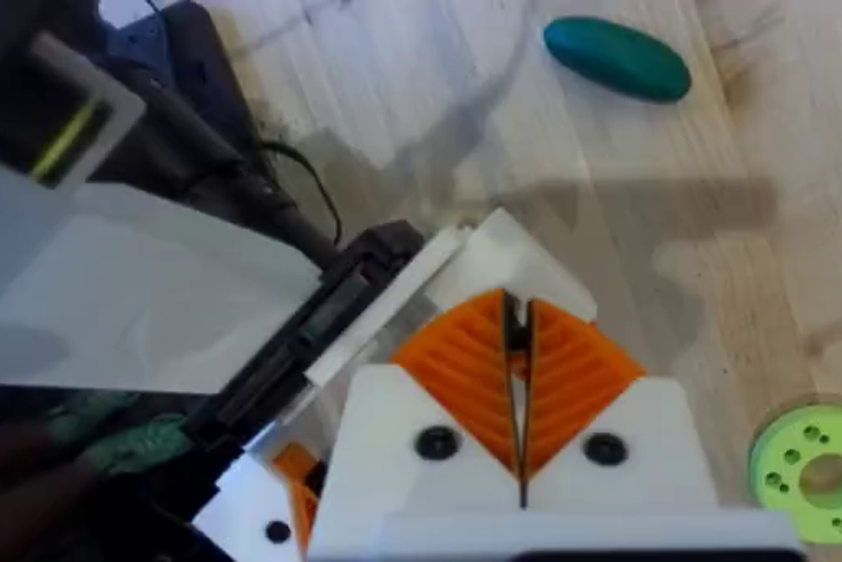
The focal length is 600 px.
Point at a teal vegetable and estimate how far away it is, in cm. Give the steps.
Location: (605, 49)
Endpoints: (545, 33), (689, 81)
Size in the image = √((689 - 545)² + (81 - 33)²) = 152 px
Physical size ≈ 8.9 cm
Depth = focal length × physical size / size in the image = 600 × 8.9 / 152 = 35.1 cm
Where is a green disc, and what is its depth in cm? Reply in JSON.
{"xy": [826, 472], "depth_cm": 39.3}
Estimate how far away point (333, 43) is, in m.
0.383
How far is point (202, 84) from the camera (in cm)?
38.5
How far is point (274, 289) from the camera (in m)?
0.189
